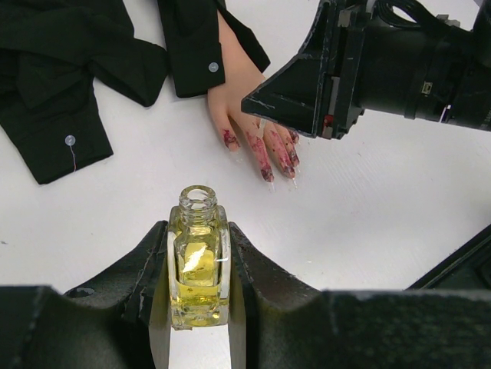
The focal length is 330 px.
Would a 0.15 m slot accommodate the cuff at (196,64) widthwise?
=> yes
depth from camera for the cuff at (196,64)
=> about 40.4 cm
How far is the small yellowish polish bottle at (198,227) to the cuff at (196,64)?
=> about 32.9 cm
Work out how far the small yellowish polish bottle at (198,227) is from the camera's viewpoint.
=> about 11.7 cm
